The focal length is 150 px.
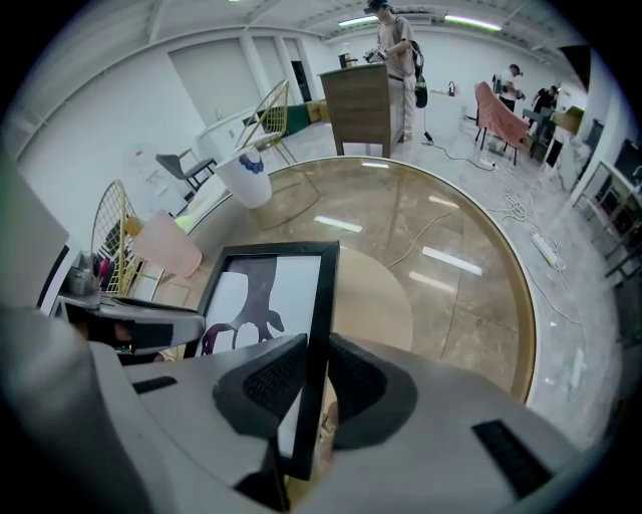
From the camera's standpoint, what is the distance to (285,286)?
5.04 inches

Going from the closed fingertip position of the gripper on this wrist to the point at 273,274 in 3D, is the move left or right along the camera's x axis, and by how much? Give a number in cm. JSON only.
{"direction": "left", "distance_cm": 3.5}

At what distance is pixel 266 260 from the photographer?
5.56 inches

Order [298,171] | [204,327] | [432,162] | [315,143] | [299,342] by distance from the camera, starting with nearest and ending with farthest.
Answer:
[299,342] < [204,327] < [298,171] < [432,162] < [315,143]

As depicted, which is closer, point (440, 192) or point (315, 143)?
point (440, 192)

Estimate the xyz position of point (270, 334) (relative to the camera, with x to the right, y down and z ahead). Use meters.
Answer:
(-0.041, 0.059, 0.115)

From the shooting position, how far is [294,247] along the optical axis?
139 mm

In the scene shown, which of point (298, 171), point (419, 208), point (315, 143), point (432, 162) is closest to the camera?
point (419, 208)

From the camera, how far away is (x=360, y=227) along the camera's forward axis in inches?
11.41

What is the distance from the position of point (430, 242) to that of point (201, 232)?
0.453 m

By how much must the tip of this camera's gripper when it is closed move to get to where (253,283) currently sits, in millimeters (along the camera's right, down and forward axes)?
(-55, -34, 28)

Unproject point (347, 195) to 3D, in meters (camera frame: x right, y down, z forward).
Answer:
(0.060, -0.146, 0.306)

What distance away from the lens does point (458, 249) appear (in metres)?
0.175

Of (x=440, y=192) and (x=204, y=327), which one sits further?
(x=440, y=192)

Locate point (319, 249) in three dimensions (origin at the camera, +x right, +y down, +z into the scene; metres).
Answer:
(0.000, -0.012, 0.134)

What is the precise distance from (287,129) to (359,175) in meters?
3.300

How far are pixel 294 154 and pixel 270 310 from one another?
2.139 metres

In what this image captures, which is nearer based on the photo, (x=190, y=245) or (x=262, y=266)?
(x=262, y=266)

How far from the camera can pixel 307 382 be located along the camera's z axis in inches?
3.73

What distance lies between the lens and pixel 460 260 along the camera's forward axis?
6.77 inches

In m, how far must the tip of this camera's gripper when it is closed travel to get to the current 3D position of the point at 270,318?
0.037

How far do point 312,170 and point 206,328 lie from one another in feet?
1.174

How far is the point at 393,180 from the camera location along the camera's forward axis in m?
0.255

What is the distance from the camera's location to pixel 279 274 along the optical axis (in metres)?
0.133

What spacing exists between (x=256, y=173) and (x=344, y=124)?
1.146m

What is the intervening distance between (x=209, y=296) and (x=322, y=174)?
324 mm
